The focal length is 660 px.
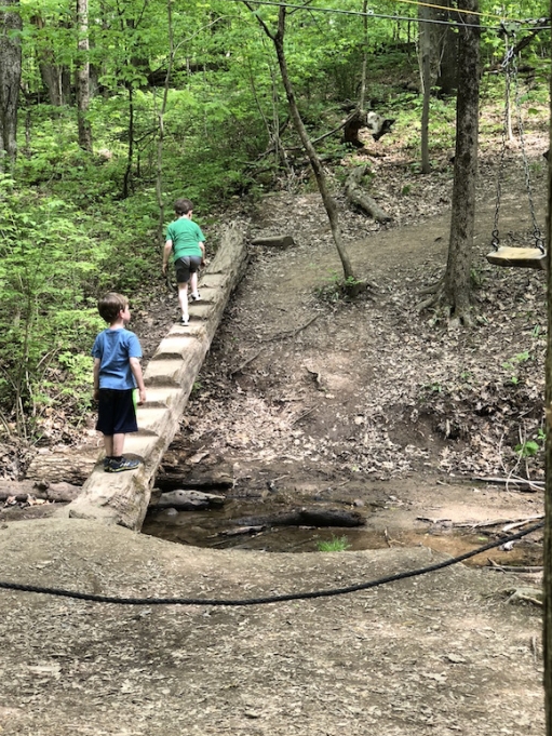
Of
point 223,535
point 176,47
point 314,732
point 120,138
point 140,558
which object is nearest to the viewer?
point 314,732

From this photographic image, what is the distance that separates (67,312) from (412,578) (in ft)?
18.5

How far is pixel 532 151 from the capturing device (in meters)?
15.6

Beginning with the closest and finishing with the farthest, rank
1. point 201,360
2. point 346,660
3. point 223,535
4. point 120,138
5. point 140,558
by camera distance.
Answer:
point 346,660 → point 140,558 → point 223,535 → point 201,360 → point 120,138

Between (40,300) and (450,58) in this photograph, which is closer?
(40,300)

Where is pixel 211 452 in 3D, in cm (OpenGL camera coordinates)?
(-83, -108, -836)

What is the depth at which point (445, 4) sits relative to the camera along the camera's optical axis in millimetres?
18041

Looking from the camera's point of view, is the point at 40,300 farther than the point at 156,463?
Yes

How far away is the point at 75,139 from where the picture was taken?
59.3ft

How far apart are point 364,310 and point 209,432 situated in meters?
3.45

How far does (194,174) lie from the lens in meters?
16.2

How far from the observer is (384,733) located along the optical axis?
284 cm

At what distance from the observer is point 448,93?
63.1 ft

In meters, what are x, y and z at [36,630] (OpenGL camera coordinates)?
(-1.40, -1.53, -3.81)

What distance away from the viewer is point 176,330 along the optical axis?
948 cm

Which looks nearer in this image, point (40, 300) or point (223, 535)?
point (223, 535)

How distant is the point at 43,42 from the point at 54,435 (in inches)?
334

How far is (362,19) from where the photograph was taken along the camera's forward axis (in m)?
17.3

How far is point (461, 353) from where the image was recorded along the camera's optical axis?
915 centimetres

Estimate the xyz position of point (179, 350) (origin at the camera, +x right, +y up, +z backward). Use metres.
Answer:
(-1.29, 0.23, -8.80)

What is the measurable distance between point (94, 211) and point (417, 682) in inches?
500

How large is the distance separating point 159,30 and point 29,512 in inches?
375

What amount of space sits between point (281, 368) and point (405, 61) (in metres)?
16.5
